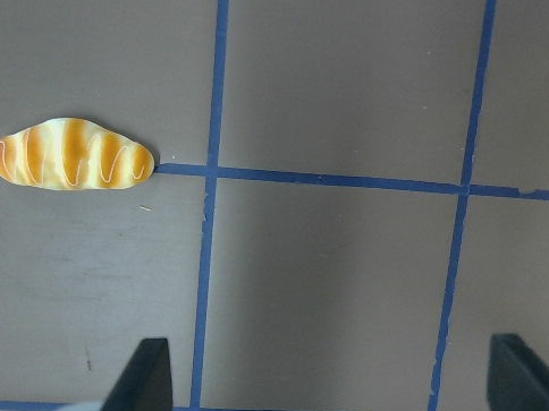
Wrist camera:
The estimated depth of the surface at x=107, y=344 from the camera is 50.7 centimetres.
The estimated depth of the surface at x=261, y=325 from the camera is 51.2 centimetres.
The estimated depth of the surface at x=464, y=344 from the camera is 52.3 centimetres.
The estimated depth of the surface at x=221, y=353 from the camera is 51.4 centimetres.
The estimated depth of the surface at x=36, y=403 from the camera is 51.2 centimetres.
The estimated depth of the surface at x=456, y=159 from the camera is 49.8 centimetres.
